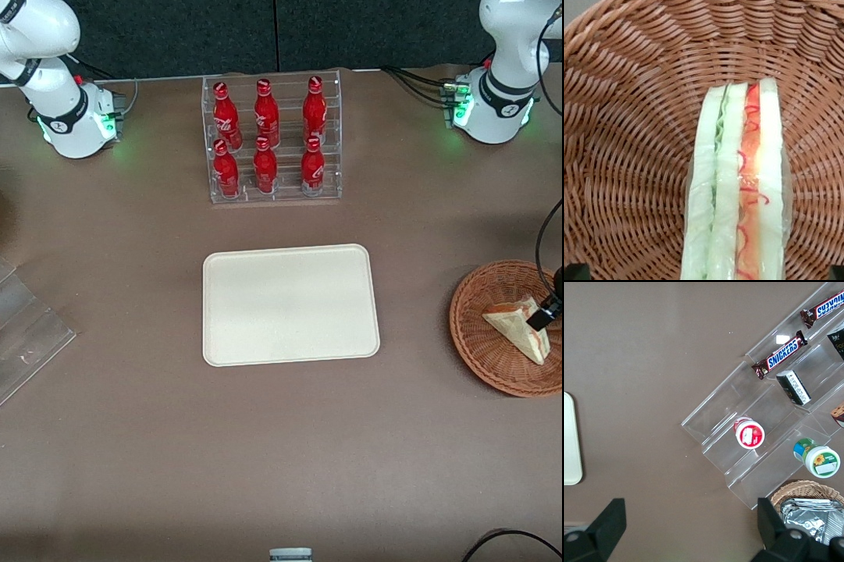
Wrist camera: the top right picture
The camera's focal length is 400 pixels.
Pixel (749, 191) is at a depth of 0.21 m.
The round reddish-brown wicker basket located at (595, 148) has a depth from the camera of 0.30 m.
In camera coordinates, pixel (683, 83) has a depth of 0.28 m.
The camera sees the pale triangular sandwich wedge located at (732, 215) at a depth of 0.20 m.
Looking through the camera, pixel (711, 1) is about 0.25 m away.
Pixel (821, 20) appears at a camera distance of 0.24 m.
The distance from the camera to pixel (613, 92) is 0.29 m.
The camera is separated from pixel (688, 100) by 0.28 m.
